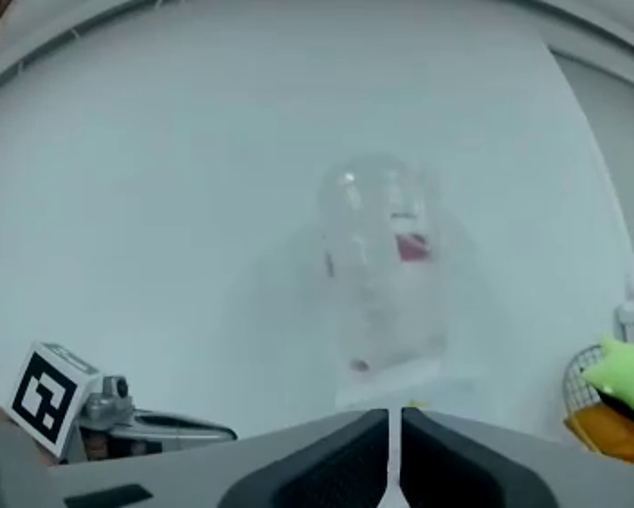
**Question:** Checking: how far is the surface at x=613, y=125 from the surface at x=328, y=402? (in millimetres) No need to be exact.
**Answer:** 2386 mm

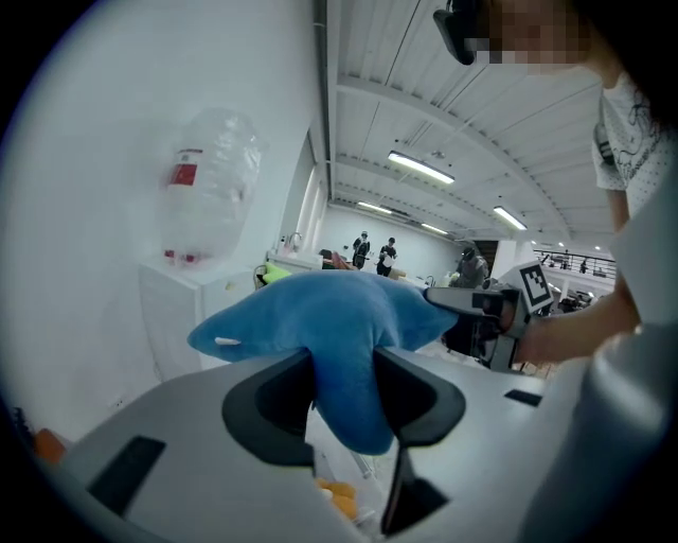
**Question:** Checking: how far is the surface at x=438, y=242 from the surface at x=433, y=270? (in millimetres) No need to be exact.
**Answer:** 992 mm

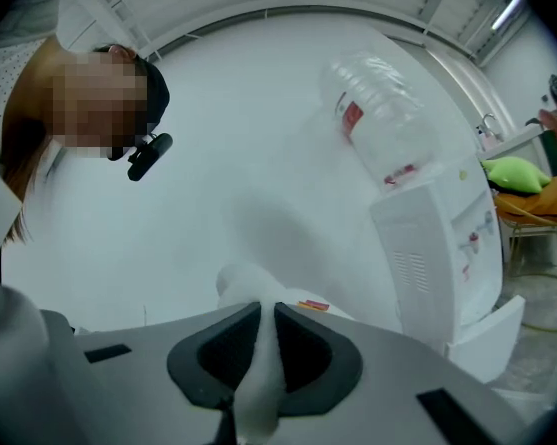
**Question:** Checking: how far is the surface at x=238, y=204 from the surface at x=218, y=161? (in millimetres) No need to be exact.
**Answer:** 206 mm

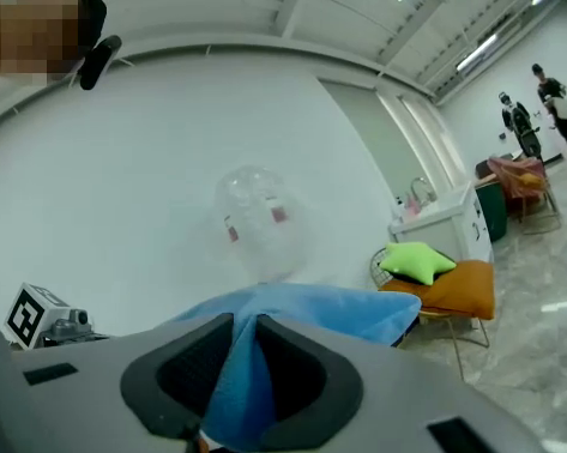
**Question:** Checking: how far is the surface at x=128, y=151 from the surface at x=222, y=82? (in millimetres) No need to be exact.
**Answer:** 867 mm

